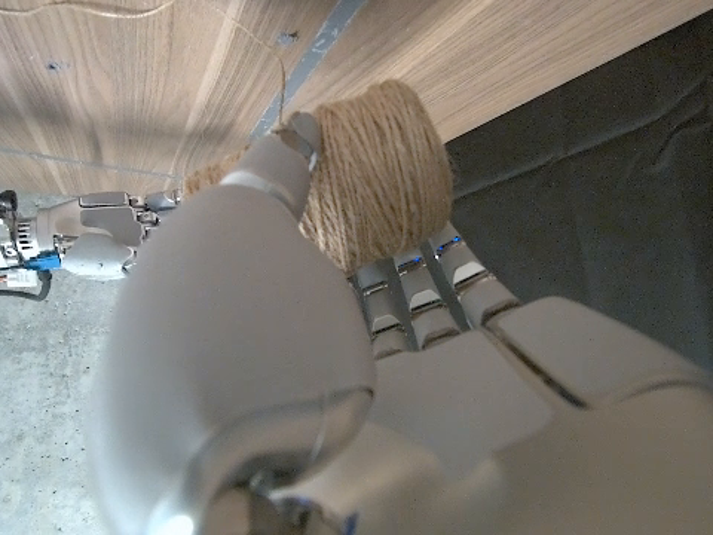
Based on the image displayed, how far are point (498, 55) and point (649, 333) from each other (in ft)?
0.915

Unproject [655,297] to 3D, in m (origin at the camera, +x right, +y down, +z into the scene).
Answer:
(0.266, 0.025, 0.306)

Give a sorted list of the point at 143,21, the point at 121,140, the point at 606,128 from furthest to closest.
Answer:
the point at 121,140
the point at 606,128
the point at 143,21

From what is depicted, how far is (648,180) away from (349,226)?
336 mm

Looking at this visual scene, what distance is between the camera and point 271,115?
423mm

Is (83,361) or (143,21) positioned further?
(83,361)

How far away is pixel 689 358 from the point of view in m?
0.287

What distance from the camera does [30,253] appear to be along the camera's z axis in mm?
310

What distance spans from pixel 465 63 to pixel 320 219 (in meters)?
0.311

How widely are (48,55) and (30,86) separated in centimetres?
7.4

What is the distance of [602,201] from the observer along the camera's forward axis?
1.129 feet

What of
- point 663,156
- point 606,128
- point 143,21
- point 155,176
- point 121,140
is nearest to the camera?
point 143,21

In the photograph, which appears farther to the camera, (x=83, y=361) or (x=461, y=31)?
(x=83, y=361)

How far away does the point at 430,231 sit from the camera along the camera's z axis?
0.132 metres

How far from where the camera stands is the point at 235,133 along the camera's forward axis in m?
0.464

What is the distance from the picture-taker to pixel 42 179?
587 mm

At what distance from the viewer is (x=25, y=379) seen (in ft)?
2.067

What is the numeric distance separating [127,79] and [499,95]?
1.370 ft

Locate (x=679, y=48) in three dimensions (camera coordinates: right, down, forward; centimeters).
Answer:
(28.5, -17.8, 31.0)

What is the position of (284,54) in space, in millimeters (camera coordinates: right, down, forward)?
(-70, -188, 321)

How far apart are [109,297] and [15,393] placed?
225 mm

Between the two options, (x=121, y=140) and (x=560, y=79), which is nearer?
(x=560, y=79)

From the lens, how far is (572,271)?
1.198 ft
